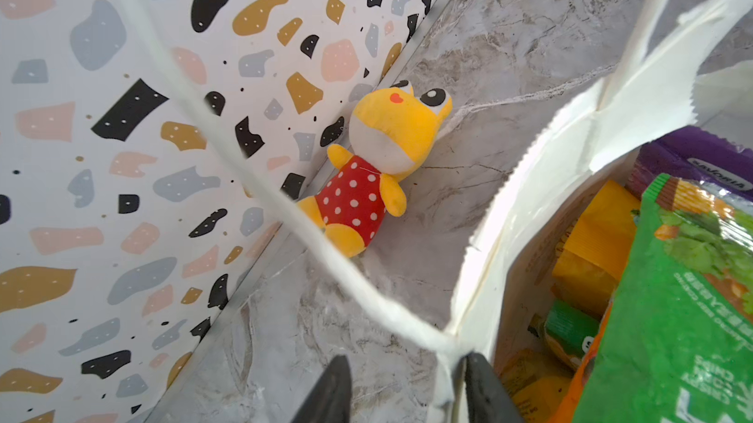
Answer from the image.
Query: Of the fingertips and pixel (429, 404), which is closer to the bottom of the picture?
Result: pixel (429, 404)
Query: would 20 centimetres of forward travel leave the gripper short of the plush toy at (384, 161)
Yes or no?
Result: yes
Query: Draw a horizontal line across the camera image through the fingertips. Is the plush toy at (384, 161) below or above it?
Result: above
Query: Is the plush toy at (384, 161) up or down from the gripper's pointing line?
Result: down
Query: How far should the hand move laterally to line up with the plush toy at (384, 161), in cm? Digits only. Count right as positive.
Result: -2.2
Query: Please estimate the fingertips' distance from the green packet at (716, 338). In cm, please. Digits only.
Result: 10.6
